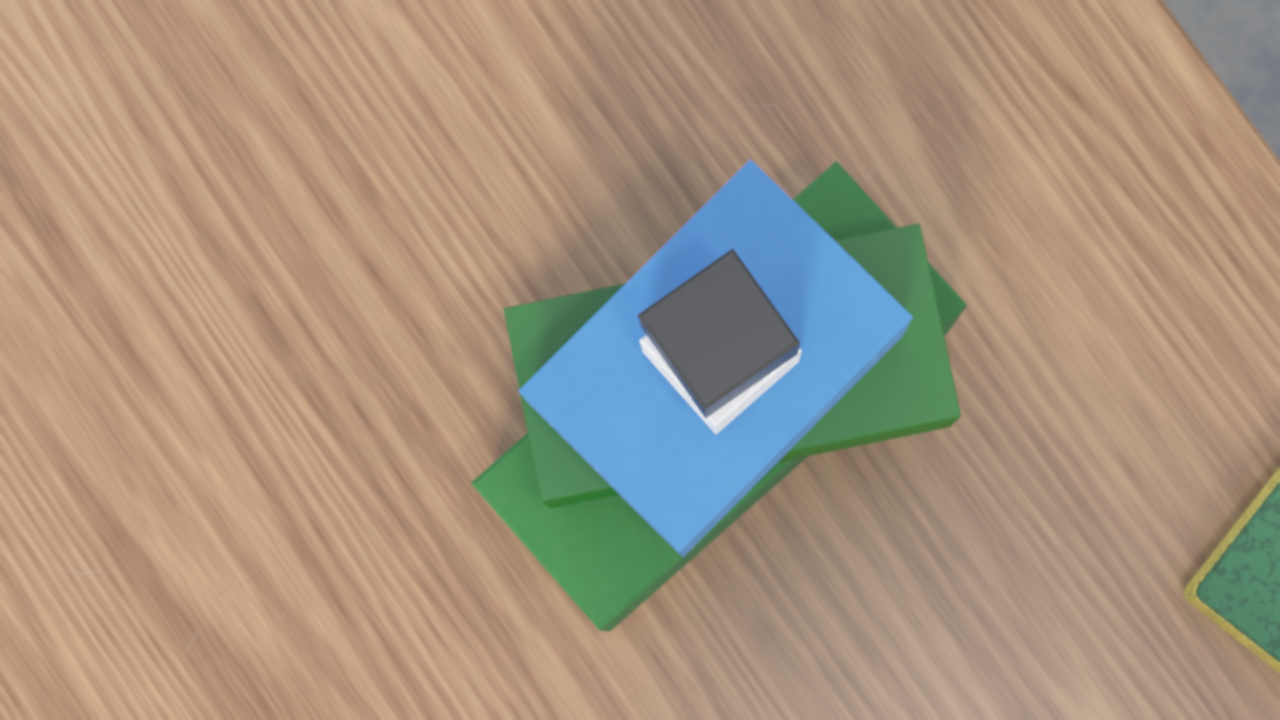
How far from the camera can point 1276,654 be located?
865 millimetres

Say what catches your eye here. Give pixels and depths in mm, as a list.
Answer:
- cube (719, 333): 686 mm

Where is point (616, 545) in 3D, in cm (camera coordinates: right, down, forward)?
(-0.7, 5.6, 83.0)

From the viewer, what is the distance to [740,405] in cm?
71.8

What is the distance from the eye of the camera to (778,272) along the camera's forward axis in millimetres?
746

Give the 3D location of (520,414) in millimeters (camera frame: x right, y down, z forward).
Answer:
(-40, 18, 911)

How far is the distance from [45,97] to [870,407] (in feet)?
1.040

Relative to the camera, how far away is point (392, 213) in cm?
91.9

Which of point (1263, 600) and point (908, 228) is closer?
point (908, 228)

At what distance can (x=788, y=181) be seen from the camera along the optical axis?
91.6cm

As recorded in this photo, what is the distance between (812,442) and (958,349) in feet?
0.438

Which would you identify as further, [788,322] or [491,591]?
[491,591]

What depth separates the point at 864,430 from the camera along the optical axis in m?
0.790

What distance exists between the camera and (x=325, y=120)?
92.3cm

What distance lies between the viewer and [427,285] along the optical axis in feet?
3.006

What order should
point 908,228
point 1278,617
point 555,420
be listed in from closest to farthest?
point 555,420 → point 908,228 → point 1278,617

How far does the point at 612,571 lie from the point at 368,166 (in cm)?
17.9

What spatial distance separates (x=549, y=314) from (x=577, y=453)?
41 millimetres
